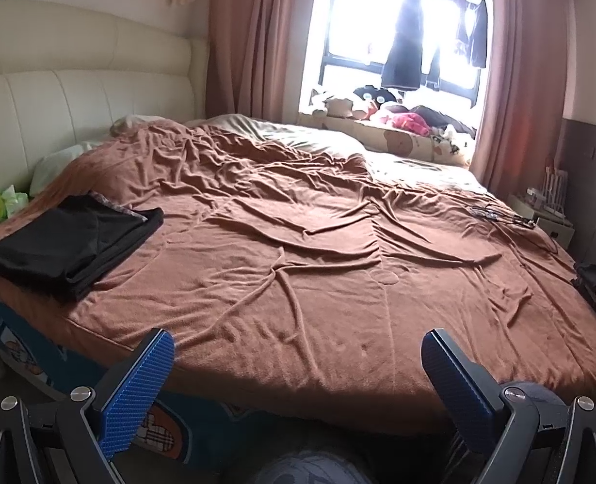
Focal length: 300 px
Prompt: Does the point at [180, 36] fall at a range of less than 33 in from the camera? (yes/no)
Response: no

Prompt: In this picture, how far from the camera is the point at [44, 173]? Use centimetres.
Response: 58.6 cm

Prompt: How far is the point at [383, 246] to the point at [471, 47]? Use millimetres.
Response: 2065 mm

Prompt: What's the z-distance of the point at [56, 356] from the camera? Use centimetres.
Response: 30.5 cm

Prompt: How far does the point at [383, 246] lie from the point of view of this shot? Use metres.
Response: 0.630 m

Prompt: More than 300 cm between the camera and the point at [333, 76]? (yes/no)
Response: no

